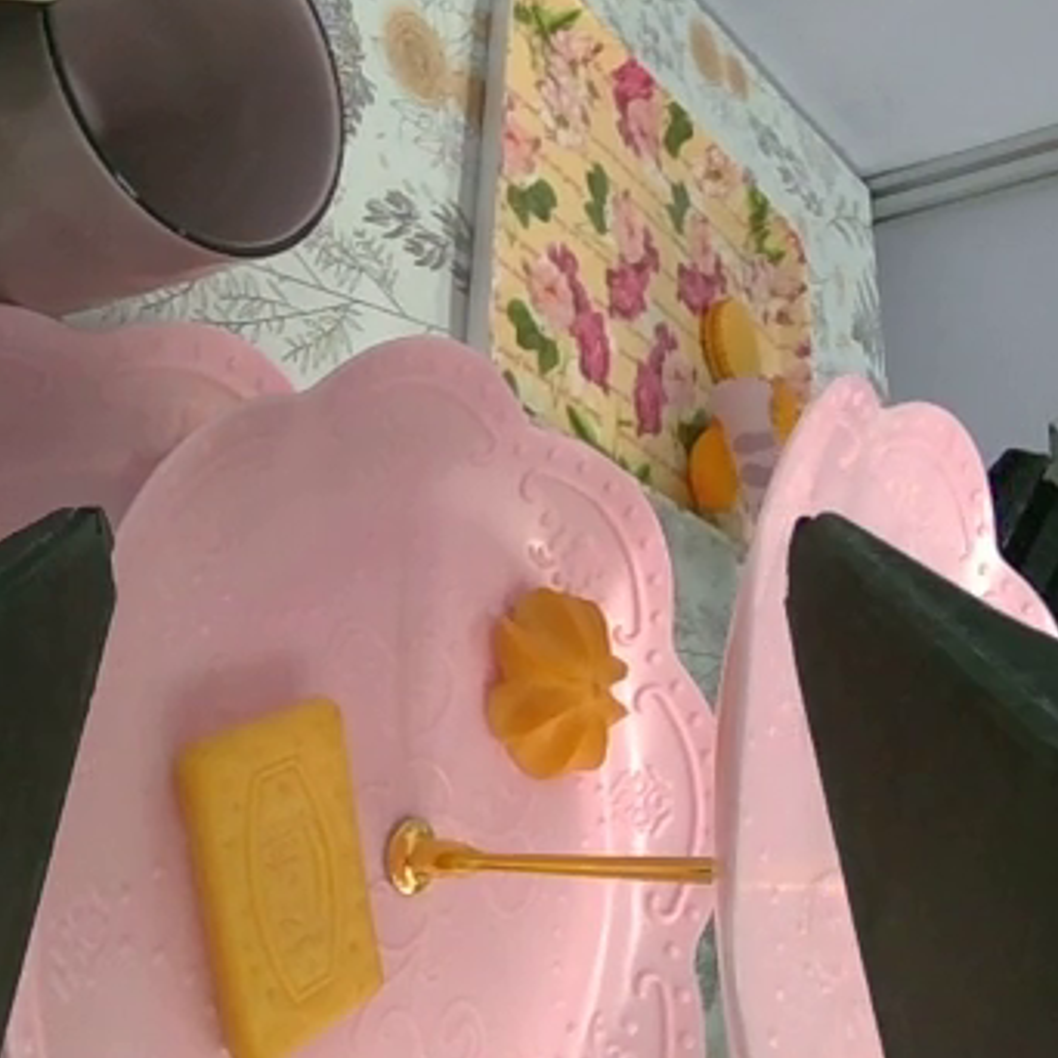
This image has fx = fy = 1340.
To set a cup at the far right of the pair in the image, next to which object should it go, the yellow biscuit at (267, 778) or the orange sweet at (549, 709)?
The orange sweet
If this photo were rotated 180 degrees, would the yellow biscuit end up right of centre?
Yes
